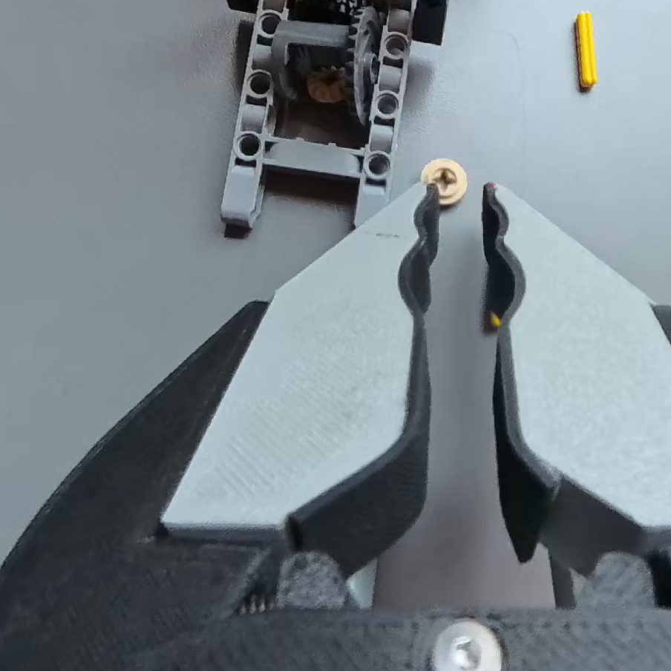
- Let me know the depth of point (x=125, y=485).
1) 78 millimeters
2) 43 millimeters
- 1
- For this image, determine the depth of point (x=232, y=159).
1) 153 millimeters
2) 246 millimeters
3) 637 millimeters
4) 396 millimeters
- 1
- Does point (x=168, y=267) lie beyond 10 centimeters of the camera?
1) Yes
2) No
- 1
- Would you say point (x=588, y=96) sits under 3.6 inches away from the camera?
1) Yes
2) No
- 2
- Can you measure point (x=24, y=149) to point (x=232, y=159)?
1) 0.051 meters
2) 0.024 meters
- 1
